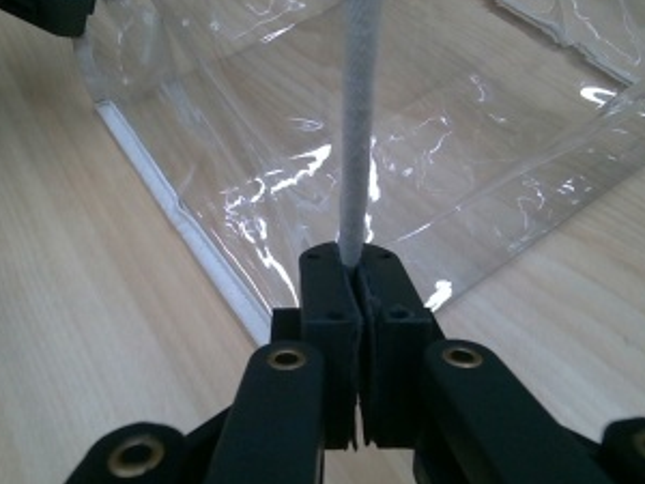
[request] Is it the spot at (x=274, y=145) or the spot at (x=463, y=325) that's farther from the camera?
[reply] spot at (x=274, y=145)
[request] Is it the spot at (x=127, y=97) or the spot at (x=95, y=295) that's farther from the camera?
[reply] spot at (x=127, y=97)
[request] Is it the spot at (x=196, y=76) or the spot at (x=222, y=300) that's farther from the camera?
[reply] spot at (x=196, y=76)
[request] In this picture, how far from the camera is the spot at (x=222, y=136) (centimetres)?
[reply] 24.8
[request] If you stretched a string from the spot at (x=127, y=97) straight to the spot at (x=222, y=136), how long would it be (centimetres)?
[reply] 6.7
